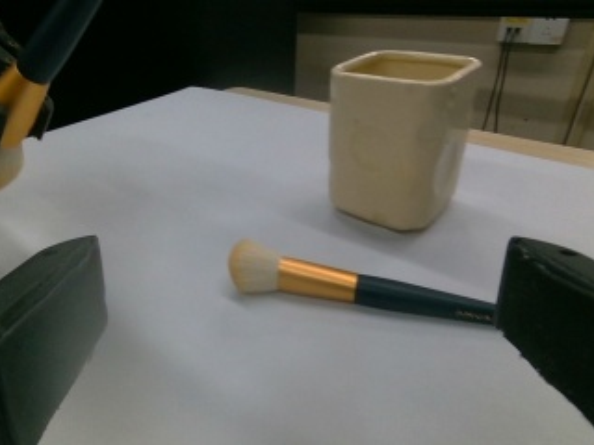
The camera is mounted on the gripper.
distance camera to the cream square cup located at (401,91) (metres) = 0.24
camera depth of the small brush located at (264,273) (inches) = 9
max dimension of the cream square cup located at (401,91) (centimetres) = 13
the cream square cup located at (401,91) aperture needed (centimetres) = 9
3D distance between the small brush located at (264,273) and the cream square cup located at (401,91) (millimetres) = 135
